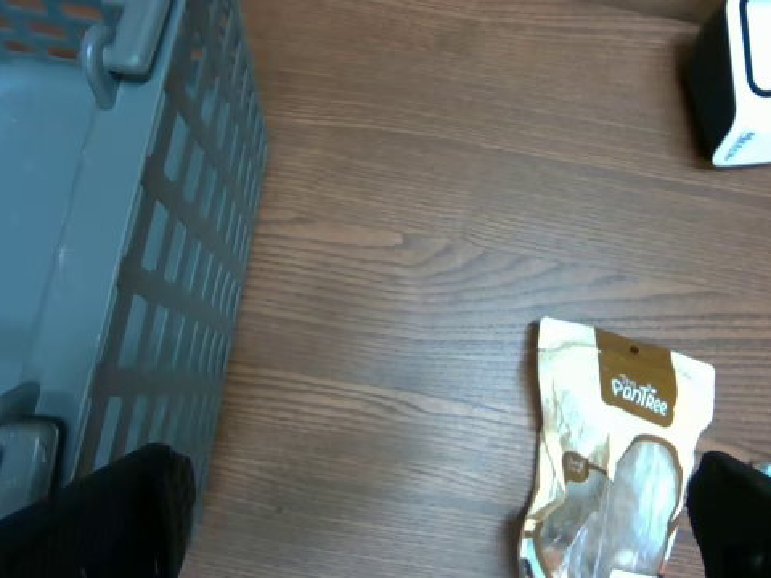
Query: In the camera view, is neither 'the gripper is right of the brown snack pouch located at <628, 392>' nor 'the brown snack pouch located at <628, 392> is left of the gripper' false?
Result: No
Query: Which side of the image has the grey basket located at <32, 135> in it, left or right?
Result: Left
